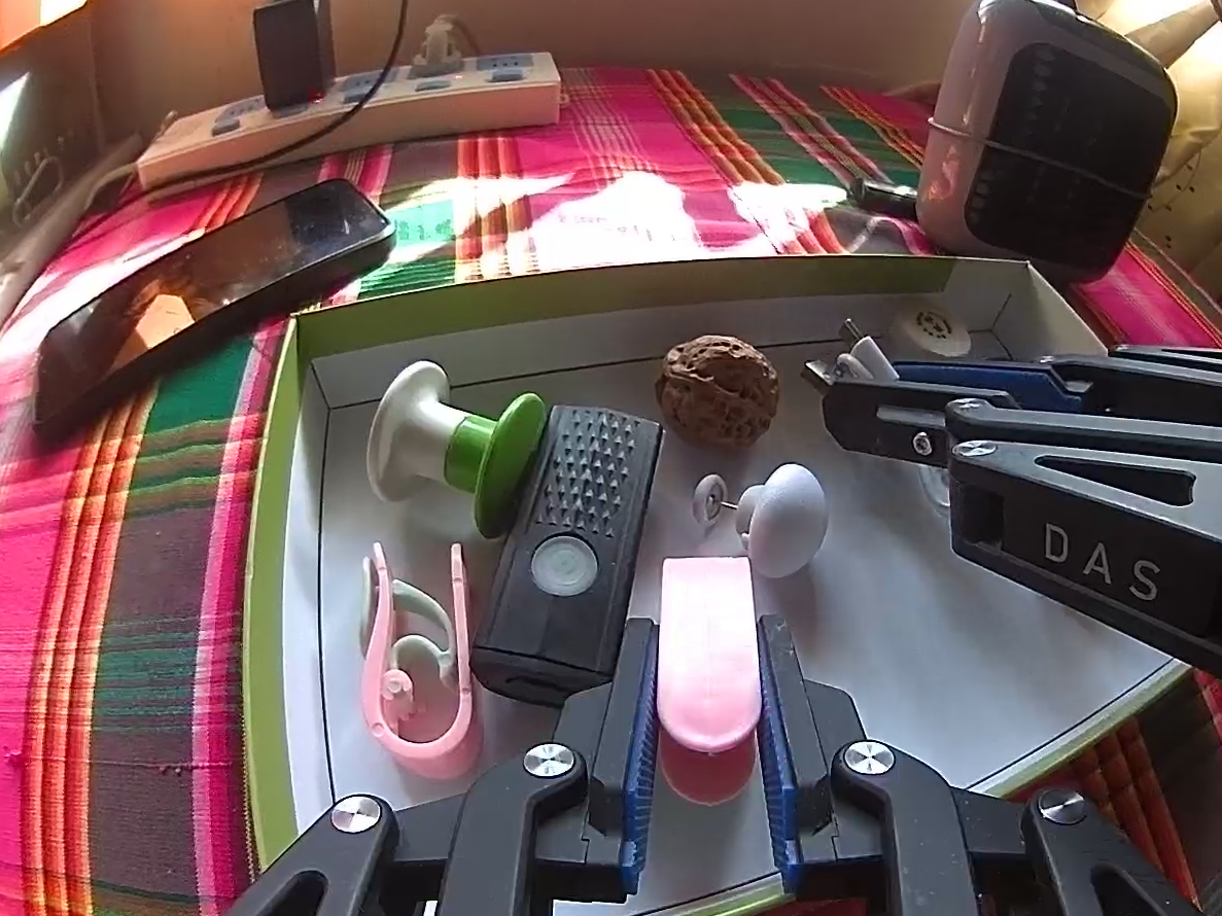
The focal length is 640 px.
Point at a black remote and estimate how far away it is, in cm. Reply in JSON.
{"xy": [557, 609], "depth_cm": 11.3}
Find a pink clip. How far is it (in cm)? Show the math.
Pixel: (705, 623)
Edge pixels: (657, 680), (759, 680)
Size in the image = 759 − 657 = 102 px
Real size ≈ 1.7 cm
Depth = focal length × real size ÷ size in the image = 640 × 1.7 ÷ 102 = 10.7 cm
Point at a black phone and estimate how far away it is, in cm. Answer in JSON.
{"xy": [300, 247], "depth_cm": 19.1}
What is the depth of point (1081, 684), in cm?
14.2
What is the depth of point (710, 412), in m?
0.153
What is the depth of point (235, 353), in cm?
16.9
